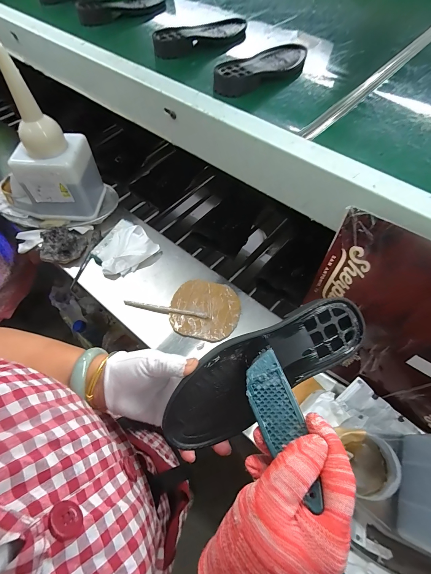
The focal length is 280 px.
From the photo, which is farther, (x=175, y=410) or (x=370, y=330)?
(x=370, y=330)

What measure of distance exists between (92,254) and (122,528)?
603 millimetres

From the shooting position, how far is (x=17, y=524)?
158mm

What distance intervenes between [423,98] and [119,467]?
0.695m

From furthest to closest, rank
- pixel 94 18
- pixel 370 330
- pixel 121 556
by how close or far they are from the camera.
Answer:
pixel 94 18 > pixel 370 330 > pixel 121 556

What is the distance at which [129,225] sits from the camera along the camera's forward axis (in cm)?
72.6

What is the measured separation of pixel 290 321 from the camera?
10.46 inches

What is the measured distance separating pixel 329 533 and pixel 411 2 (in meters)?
1.052

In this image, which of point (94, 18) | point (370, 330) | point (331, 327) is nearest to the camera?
point (331, 327)

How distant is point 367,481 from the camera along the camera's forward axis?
0.417m

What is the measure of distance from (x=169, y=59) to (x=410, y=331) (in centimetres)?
63.7

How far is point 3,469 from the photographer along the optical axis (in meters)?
0.168

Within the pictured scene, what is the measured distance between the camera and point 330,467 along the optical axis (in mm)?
176

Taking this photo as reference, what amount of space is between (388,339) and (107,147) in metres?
0.942

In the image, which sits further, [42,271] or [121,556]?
[42,271]

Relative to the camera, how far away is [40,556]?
156 millimetres

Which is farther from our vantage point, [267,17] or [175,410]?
[267,17]

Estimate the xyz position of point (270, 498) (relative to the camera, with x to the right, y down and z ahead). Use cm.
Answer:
(3.4, 13.2, 16.8)

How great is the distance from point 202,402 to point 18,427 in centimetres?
14.7

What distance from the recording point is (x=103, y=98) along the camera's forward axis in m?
0.569

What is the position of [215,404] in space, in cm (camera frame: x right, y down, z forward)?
(0.0, 11.4, 26.3)

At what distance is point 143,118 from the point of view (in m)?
0.542

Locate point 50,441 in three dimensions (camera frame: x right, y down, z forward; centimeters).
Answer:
(-12.5, 11.7, 20.2)
